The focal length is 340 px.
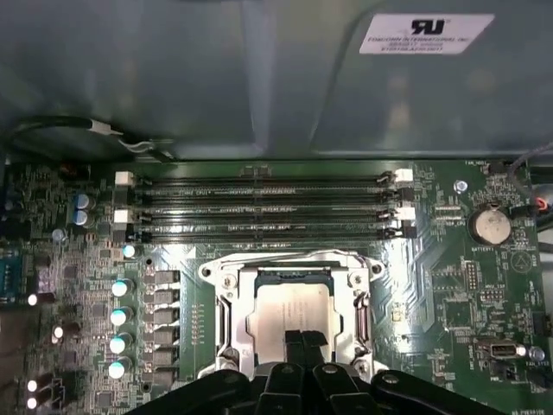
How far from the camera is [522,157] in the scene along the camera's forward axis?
0.179m

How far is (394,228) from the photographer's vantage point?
184 mm

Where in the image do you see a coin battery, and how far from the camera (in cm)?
[490, 226], 19.0 cm

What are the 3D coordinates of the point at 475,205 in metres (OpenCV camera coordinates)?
(0.117, -0.003, 0.197)

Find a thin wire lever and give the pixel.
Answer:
[295,256]

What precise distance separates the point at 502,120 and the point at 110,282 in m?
0.209

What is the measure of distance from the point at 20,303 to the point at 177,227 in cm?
9.2

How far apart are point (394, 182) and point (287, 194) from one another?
0.192 feet

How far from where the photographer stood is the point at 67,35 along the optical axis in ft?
0.307

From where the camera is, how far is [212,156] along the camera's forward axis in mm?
195

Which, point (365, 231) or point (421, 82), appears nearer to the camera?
point (421, 82)

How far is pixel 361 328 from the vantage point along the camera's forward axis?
0.595 ft

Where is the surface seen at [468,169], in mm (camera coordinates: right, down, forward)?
(114, -24, 200)

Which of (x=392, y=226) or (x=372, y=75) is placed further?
(x=392, y=226)

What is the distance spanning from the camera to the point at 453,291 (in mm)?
191

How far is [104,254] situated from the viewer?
18.7 centimetres

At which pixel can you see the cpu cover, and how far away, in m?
[229, 322], 0.181 m

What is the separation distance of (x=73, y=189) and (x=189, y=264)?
0.257 feet

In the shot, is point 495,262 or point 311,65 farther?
point 495,262

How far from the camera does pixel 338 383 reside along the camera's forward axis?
103 mm
